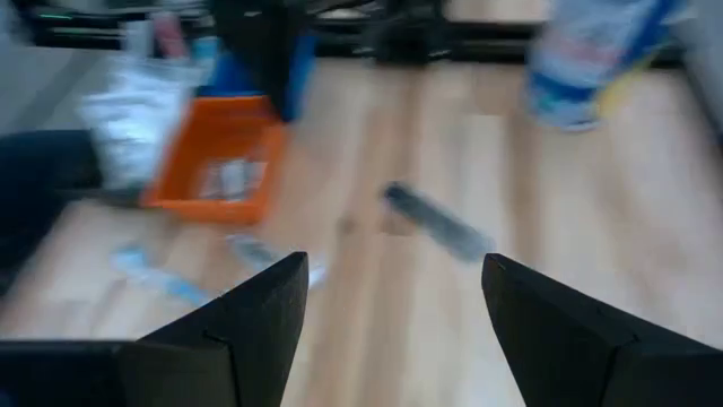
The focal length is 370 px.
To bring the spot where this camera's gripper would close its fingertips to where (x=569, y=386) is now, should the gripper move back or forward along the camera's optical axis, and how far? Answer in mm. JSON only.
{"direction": "back", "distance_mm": 41}

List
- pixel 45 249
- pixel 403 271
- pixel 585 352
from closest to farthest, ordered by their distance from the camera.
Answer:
1. pixel 585 352
2. pixel 403 271
3. pixel 45 249

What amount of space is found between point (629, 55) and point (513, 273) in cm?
37.8

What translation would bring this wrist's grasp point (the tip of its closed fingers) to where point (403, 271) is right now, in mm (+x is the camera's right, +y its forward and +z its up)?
(31, 248, -47)

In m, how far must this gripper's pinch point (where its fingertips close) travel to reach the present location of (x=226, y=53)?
0.209

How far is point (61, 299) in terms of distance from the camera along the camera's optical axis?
1.205 feet

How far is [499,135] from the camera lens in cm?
44.5

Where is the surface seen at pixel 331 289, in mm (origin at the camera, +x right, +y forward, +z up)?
(-28, 352, -82)

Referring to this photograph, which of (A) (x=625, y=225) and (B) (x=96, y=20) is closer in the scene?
(A) (x=625, y=225)

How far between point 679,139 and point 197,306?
557mm

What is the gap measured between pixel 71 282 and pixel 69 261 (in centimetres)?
2.7

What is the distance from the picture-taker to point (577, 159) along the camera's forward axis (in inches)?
16.32

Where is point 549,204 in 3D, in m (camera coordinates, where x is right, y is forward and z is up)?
(0.199, 0.386, 0.001)

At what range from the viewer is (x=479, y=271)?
35.1 cm

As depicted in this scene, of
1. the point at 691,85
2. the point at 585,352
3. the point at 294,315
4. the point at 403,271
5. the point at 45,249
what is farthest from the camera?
the point at 691,85

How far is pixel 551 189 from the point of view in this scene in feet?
1.299

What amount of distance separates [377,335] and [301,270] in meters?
0.253

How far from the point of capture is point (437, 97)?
48.9 cm

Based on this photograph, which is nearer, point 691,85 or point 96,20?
point 691,85

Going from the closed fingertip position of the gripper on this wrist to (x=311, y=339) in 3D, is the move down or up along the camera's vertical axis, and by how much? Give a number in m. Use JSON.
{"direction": "down", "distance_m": 0.102}

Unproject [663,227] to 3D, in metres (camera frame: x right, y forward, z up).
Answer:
(0.300, 0.360, -0.023)

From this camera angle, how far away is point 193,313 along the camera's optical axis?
6.7 centimetres

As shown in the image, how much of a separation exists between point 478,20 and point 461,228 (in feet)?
1.234

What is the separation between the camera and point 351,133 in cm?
46.6

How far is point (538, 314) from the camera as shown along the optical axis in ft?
0.255

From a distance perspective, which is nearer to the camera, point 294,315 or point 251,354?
point 251,354

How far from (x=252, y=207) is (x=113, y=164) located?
0.584 ft
